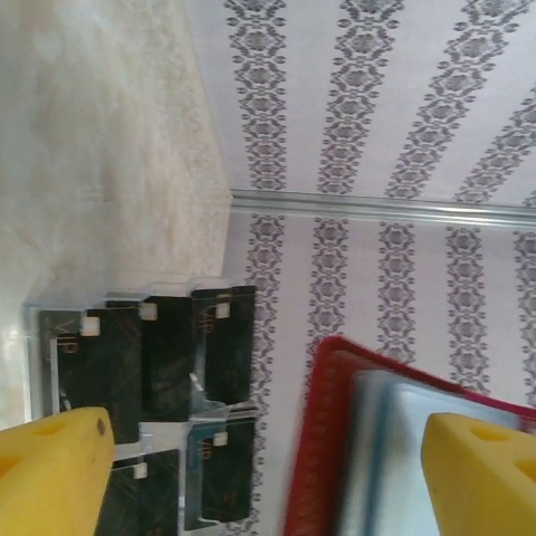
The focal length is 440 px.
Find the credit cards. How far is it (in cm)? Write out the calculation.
Location: (164, 356)
Edges: (167, 297), (170, 421)
Size in pixels = sqrt((170 - 167)**2 + (421 - 297)**2) = 124 px
Actual size ~ 8.2 cm
Distance = focal length * actual size / size in pixels = 440 * 8.2 / 124 = 29.1 cm
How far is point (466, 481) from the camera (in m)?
0.075
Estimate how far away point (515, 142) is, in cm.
69.9
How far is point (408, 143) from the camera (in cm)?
72.8
